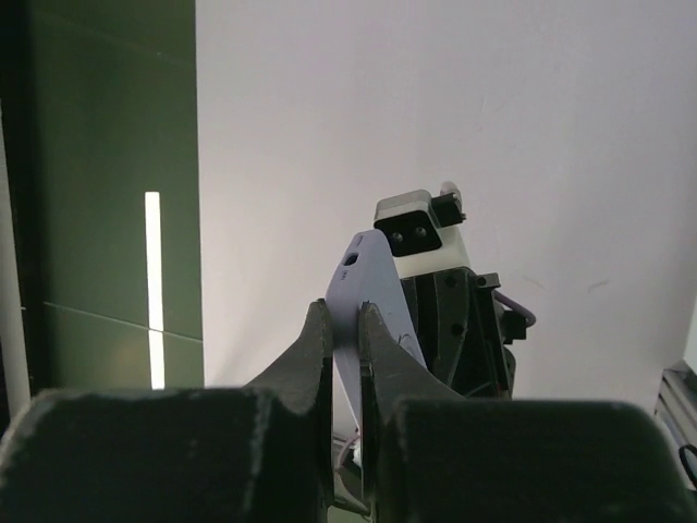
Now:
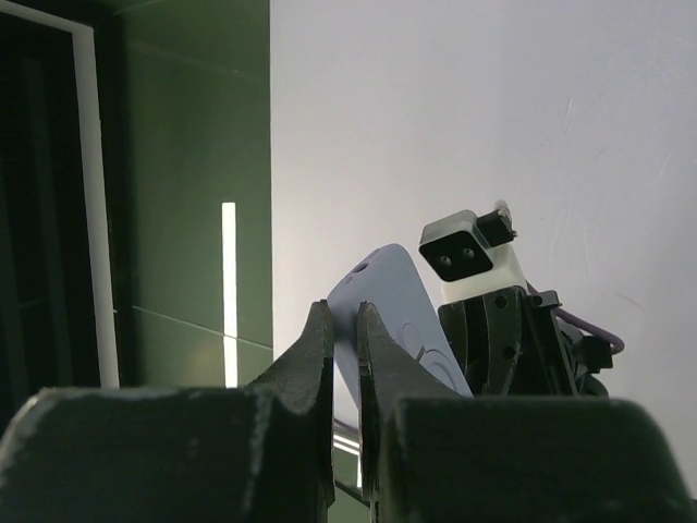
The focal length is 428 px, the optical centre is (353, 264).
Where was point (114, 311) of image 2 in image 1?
[22, 308]
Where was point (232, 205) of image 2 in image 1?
[156, 195]
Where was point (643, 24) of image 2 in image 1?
[543, 36]
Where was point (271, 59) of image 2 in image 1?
[197, 43]
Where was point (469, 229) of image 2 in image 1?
moved
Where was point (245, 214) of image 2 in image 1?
[170, 204]
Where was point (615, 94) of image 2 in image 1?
[522, 96]
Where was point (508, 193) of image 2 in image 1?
[429, 185]
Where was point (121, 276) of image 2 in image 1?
[29, 269]
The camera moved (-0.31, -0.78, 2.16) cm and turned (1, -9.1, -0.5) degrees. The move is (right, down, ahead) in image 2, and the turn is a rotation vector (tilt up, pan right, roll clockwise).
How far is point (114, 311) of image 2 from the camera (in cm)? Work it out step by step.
Same point in image 1: (22, 308)
Lens distortion: small
With the camera's turn undone = (22, 308) rotated by (-1, 9.1, 0.5) degrees = (119, 309)
Parallax in x = 119 - 114 = 5 px, too small to triangulate
Depth by eye ≈ 179.0 cm
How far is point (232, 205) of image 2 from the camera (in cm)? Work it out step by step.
Same point in image 1: (156, 195)
Lens distortion: small
With the camera's turn undone = (156, 195) rotated by (-1, 9.1, 0.5) degrees = (234, 205)
Parallax in x = 234 - 232 = 2 px, too small to triangulate
Depth by eye ≈ 134.3 cm
